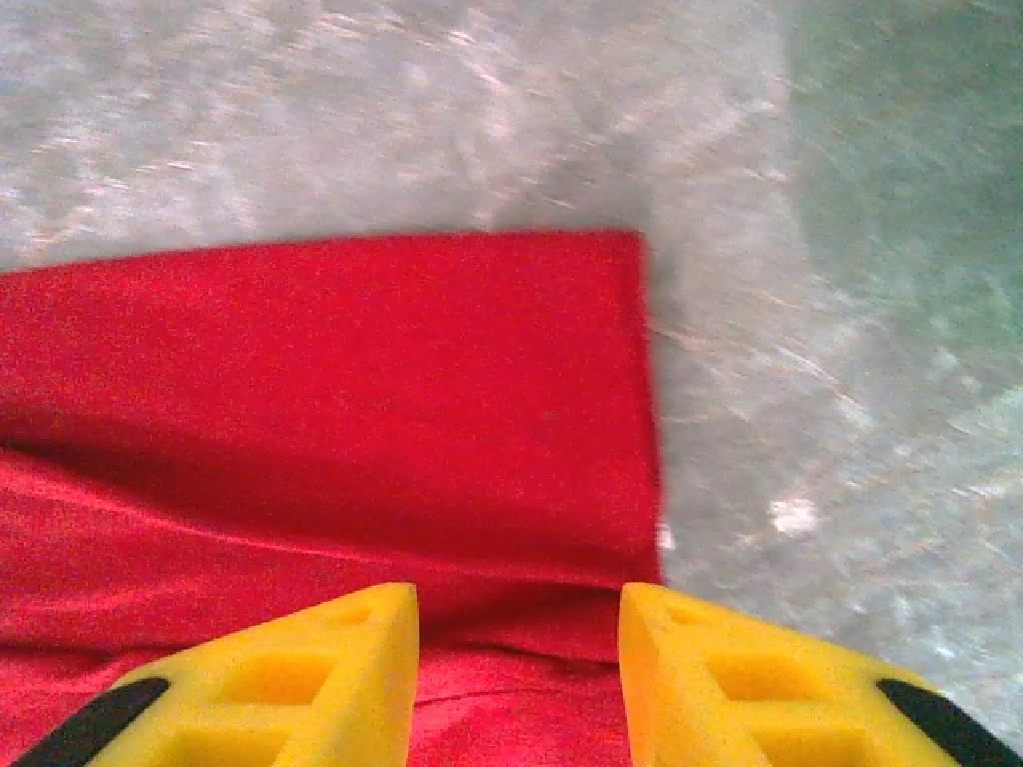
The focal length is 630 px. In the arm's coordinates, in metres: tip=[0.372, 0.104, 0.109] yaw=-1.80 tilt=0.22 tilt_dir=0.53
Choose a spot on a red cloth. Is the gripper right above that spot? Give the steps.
Red cloth: pixel (250, 435)
Spot straight below the gripper: (568, 410)
Offset right in the picture ≈ -0.098 m
Offset up in the picture ≈ -0.012 m
Picture right, in the arm's axes = (cos(yaw), sin(yaw)) = (cos(-1.80), sin(-1.80)) = (-0.227, -0.974)
Picture up, in the arm's axes = (-sin(yaw), cos(yaw)) = (0.974, -0.227)
Move = offset right × picture right + offset up × picture up = -0.098 × (-0.227, -0.974) + (-0.012) × (0.974, -0.227) = (0.011, 0.098) m
Goal = tip + move = (0.372, 0.104) + (0.011, 0.098) = (0.383, 0.202) m
Distance to move = √(0.011² + 0.098²) = 0.099 m
Lined up (within 0.02 m)? 0.099 ≥ 0.02, so no
